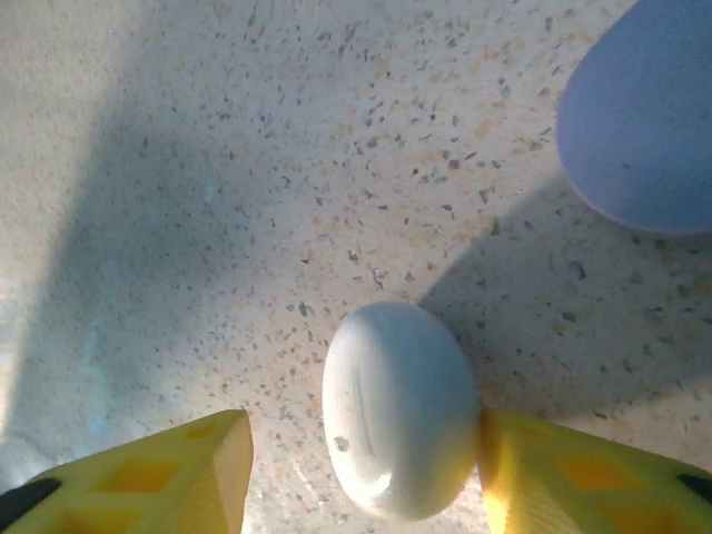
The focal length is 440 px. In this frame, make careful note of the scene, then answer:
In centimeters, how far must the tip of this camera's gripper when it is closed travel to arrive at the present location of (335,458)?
1.4

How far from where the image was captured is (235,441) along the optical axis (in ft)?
0.283

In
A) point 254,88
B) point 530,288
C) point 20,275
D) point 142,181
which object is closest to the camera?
point 530,288

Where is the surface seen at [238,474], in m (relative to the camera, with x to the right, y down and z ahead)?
(-0.025, 0.042, 0.090)

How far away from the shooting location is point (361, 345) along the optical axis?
9.7 cm

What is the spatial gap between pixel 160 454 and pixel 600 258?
0.311ft

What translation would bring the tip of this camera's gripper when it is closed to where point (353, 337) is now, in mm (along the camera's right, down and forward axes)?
(-2, -20, 7)

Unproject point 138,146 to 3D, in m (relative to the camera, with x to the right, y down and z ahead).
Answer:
(-0.112, -0.064, 0.221)

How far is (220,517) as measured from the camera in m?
0.078

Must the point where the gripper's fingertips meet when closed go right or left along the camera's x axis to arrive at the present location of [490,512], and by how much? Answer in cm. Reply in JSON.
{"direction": "right", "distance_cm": 2.7}

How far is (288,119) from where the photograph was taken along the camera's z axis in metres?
0.156

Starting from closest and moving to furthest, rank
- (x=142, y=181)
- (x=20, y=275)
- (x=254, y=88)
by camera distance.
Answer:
(x=254, y=88), (x=142, y=181), (x=20, y=275)

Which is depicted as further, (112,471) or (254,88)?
(254,88)

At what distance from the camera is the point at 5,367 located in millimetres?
324

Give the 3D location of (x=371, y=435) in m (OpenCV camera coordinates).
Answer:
(0.003, 0.034, 0.090)

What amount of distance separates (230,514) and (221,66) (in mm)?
169

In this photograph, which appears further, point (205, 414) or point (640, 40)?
point (205, 414)

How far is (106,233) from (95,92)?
0.293 feet

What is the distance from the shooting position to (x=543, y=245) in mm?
102

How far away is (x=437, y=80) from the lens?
0.398 feet

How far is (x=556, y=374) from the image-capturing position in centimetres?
9.9

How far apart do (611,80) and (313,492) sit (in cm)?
13.6

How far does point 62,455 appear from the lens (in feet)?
0.836

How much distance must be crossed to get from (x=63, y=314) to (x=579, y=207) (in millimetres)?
287

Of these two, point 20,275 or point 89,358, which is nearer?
point 89,358

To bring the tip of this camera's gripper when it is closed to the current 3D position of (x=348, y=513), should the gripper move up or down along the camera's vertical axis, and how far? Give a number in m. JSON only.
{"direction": "down", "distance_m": 0.039}

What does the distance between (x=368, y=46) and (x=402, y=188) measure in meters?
0.049
